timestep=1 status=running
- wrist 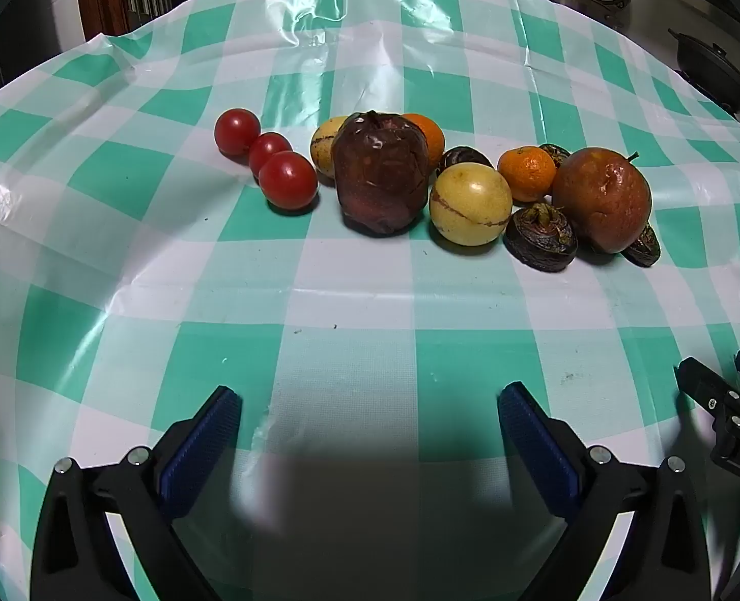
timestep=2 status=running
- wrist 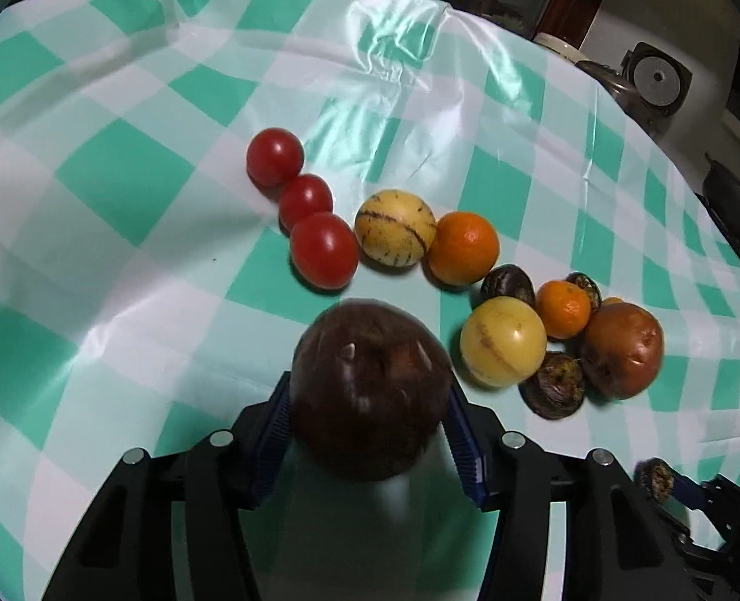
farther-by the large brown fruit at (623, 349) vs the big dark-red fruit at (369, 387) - 0.055 m
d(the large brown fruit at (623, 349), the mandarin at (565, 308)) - 0.048 m
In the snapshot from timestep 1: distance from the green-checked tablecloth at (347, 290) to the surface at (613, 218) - 0.150 m
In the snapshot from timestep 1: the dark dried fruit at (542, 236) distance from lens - 0.145 m
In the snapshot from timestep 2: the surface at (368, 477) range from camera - 0.091 m
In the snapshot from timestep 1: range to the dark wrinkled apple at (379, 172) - 0.132 m
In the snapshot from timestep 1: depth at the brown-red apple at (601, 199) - 0.129 m
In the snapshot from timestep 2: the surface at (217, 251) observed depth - 0.154 m
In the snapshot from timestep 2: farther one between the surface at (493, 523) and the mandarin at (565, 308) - the mandarin at (565, 308)
